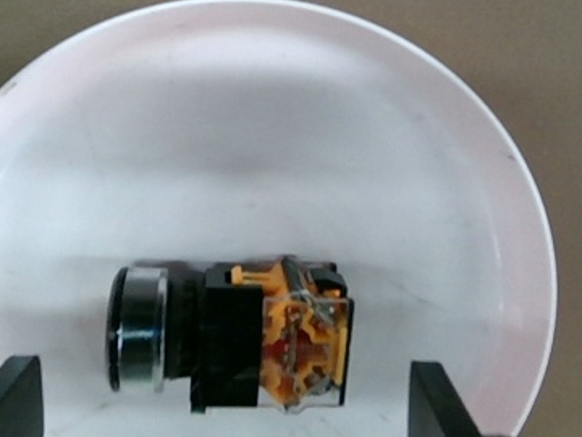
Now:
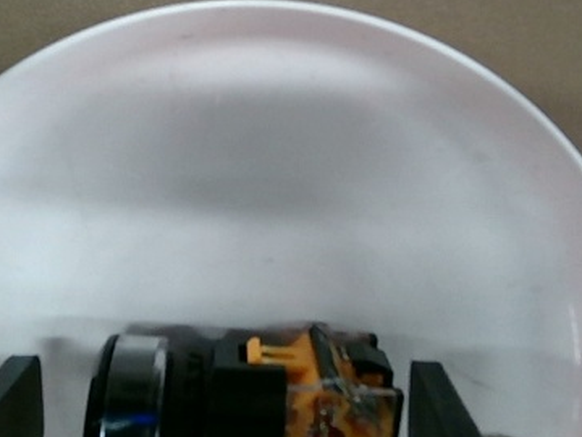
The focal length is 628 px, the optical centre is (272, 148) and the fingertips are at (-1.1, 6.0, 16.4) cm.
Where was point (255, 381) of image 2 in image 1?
[239, 297]
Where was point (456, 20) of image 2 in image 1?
[398, 8]
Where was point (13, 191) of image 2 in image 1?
[42, 155]
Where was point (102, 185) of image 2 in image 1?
[114, 149]
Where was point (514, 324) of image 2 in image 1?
[449, 251]
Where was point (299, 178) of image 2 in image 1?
[274, 140]
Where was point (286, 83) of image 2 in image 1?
[262, 62]
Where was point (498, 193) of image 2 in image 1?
[435, 148]
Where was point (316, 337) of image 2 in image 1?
[286, 266]
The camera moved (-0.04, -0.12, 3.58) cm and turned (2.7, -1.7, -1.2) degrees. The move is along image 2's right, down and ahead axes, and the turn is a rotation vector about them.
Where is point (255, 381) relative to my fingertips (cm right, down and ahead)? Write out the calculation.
Match in image 1: (239, 297)
Lens distortion: small
Corrected for the turn = (239, 297) rotated by (-2.7, 1.7, 1.2) degrees = (254, 328)
Shift in y = 328 − 381 = -53 px
Pixels from centre = 328 − 148 = 180 px
Depth = (focal length × move down − pixels from centre × move ahead) / shift = (628 × (-0.12) − 180 × 3.58) / (-53) = (-75.36 − 644.4) / (-53) = -719.76 / (-53) = 13.6 cm
Right of the camera = (x − centre x) × depth / focal length = (255 − 272) × 13.6 / 628 = -0.4 cm
Down from the camera = (y − centre y) × depth / focal length = (381 − 148) × 13.6 / 628 = 5.0 cm
From the fingertips = (right, down, depth) − fingertips = (-0.4, 5.0, 13.6) − (-1.1, 6.0, 16.4) = (0.7, -1.0, -2.8) cm
Would closing now pinch that exact spot? maybe
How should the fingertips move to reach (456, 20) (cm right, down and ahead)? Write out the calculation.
Match in image 1: (398, 8)
Lens distortion: small
Corrected for the turn = (398, 8) rotated by (-2.7, 1.7, 1.2) degrees = (419, 41)
Shift in x = 419 − 456 = -37 px
Pixels from centre = 419 − 272 = 147 px
Depth = (focal length × move right − pixels from centre × move ahead) / shift = (628 × (-0.04) − 147 × 3.58) / (-37) = (-25.12 − 526.26) / (-37) = -551.38 / (-37) = 14.9 cm
Right of the camera = (x − centre x) × depth / focal length = (456 − 272) × 14.9 / 628 = 4.4 cm
Down from the camera = (y − centre y) × depth / focal length = (20 − 148) × 14.9 / 628 = -3.0 cm
From the fingertips = (right, down, depth) − fingertips = (4.4, -3.0, 14.9) − (-1.1, 6.0, 16.4) = (5.5, -9.0, -1.5) cm
Would closing now pinch that exact spot? no
